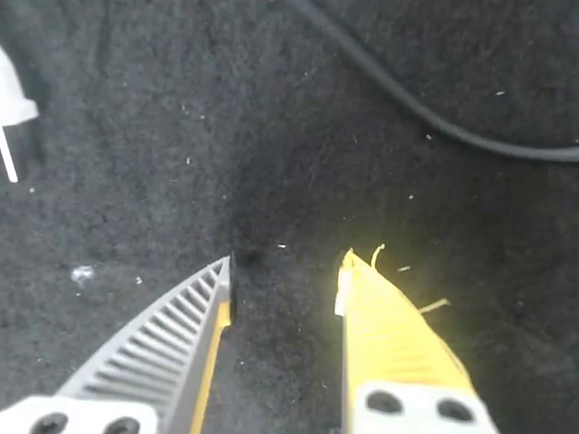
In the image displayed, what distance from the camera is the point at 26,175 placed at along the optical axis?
116mm

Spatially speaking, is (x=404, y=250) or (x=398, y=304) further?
(x=404, y=250)

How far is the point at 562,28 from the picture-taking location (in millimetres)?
109

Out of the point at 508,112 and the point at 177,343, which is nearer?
the point at 177,343

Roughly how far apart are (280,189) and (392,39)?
49mm

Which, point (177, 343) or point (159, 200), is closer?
point (177, 343)

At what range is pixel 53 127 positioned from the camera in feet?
0.367

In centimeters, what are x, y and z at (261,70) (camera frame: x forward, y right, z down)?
(10.9, -0.7, -3.8)

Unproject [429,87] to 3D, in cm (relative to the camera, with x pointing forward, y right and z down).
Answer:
(11.3, 3.7, -3.4)

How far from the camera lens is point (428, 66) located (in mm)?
111

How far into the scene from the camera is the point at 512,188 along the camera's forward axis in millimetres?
124

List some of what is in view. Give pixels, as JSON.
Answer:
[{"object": "black cable", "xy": [408, 100]}]

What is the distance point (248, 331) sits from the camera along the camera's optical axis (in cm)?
13.7

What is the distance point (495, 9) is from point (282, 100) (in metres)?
0.058

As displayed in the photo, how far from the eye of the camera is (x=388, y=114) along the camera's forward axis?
0.376 feet

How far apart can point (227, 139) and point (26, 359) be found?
0.332ft

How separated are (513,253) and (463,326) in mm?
29

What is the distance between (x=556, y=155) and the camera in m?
0.121
